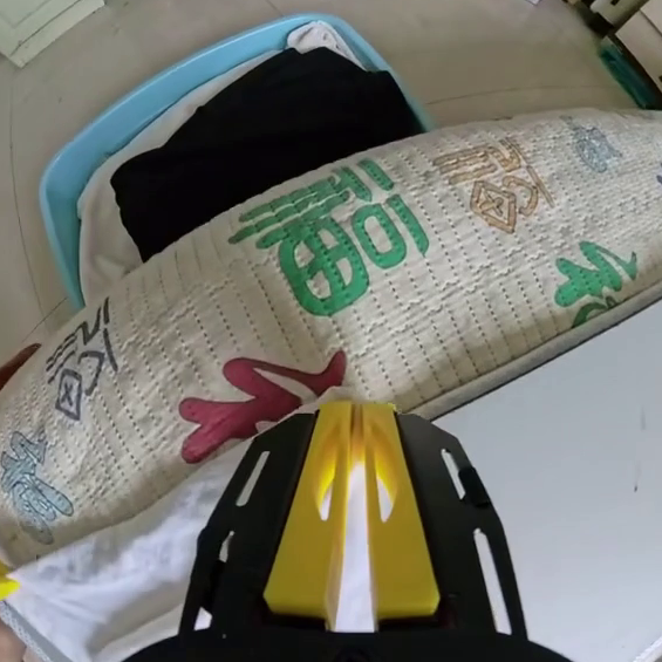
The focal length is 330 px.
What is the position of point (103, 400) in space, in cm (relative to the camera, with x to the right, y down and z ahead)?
(-13.8, 3.4, 17.0)

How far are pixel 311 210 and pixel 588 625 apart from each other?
15.17 inches

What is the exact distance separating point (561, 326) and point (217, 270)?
207 millimetres

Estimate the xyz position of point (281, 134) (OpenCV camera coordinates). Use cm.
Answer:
(-5.8, -22.9, 35.3)

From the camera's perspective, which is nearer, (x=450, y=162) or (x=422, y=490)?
(x=422, y=490)

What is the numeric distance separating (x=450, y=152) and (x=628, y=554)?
33.2 centimetres

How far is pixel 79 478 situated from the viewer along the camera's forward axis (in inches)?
6.48

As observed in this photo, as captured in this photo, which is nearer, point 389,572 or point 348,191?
point 389,572

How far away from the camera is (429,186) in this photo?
7.42 inches

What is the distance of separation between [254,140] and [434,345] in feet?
1.067

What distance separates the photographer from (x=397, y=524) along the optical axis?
0.210 ft

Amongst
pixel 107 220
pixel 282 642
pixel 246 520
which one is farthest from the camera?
pixel 107 220

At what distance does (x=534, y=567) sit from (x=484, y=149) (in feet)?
0.933

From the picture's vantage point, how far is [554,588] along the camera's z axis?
148 millimetres

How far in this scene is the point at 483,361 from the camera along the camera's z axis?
17.3 centimetres

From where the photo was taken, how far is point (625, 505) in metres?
0.152

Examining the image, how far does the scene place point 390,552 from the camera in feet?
0.188

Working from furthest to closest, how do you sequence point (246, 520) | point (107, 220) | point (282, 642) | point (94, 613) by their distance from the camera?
point (107, 220) > point (94, 613) > point (246, 520) > point (282, 642)

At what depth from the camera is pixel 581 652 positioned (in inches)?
5.56

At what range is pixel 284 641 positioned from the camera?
3.7 centimetres

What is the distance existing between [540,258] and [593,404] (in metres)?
0.097

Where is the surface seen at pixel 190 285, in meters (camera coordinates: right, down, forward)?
(-0.079, -0.028, 0.179)

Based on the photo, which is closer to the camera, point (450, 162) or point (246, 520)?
point (246, 520)
